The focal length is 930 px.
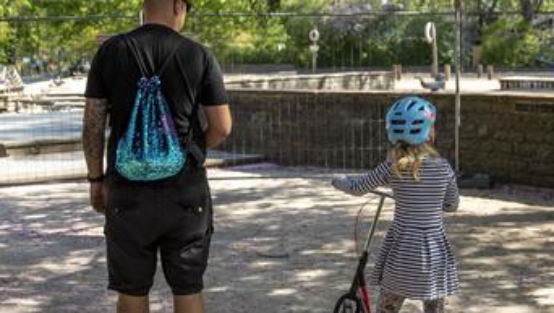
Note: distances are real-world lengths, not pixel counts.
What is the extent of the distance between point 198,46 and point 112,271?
3.43 feet

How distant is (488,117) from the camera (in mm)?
11252

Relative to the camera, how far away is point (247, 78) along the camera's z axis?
1952 cm

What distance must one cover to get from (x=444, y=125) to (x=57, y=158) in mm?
6508

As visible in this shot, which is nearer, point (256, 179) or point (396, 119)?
point (396, 119)

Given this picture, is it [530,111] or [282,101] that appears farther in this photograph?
[282,101]

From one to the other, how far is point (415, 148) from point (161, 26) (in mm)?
1233

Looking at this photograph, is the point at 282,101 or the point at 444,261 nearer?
the point at 444,261

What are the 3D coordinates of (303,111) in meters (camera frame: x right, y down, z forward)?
(0.39, -0.66, 13.50)

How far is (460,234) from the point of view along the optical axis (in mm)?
8256

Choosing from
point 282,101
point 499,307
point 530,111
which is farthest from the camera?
point 282,101

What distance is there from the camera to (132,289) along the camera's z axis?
160 inches

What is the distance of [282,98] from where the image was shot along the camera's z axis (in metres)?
13.8

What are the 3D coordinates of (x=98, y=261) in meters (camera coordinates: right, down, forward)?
(-1.43, 0.84, 7.44)

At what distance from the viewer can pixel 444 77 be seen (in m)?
26.5

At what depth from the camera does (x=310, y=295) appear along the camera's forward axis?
6281 mm

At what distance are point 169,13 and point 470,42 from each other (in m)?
41.1

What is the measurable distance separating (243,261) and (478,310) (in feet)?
7.07

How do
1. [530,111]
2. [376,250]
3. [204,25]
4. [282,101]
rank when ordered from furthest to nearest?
[204,25]
[282,101]
[530,111]
[376,250]

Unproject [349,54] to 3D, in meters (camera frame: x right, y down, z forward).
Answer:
(1.47, -2.08, 18.95)

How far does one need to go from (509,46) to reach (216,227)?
127 ft

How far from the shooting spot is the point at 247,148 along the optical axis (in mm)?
14609

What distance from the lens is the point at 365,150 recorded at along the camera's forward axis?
12711 millimetres
